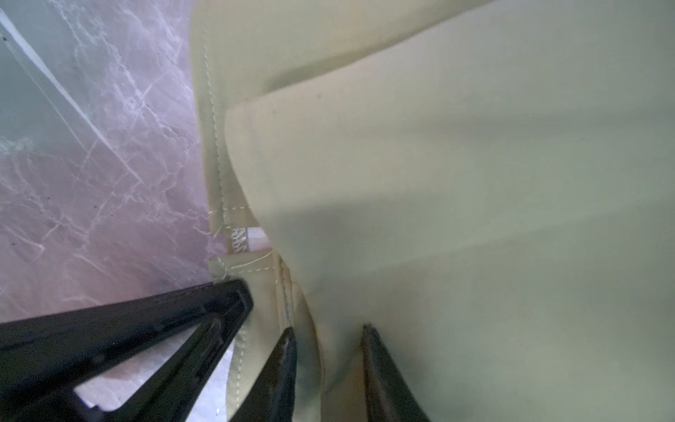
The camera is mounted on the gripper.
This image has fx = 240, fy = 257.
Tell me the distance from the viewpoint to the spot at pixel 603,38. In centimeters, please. Its depth is about 8.6 cm.
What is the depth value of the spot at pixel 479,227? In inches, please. It's 3.7 in away.
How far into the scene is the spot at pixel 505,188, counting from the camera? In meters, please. It's roughly 0.091 m from the lens.
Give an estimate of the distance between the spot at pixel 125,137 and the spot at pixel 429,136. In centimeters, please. About 14.4 cm, straight-line.
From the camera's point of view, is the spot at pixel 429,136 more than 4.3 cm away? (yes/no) Yes
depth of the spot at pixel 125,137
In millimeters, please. 119 mm or so.
